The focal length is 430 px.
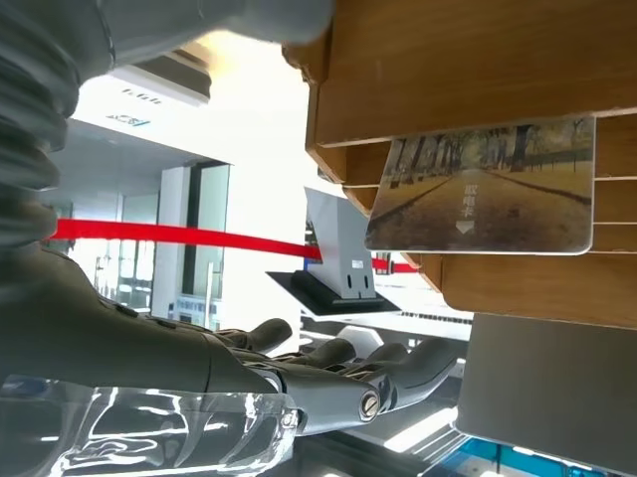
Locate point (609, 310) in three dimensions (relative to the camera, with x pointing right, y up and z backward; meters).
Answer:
(0.132, -0.033, -0.185)

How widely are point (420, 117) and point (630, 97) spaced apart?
50mm

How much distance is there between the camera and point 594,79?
0.316 feet

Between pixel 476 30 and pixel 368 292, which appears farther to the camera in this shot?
pixel 368 292

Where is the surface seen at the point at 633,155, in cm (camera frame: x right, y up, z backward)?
(8.7, 2.3, -11.3)

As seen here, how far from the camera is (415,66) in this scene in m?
0.124

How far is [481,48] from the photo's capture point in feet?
0.370

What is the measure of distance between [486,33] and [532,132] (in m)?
0.031

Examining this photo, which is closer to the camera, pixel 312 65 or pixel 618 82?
pixel 618 82

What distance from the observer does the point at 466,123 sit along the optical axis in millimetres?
112

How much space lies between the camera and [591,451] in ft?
0.780

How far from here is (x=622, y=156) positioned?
11.4cm

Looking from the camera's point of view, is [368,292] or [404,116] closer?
[404,116]

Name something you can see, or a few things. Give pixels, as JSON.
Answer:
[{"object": "room key card", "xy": [483, 188]}]

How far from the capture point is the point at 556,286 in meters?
0.199

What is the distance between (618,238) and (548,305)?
6.2 cm

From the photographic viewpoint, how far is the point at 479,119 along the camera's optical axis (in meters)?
0.110
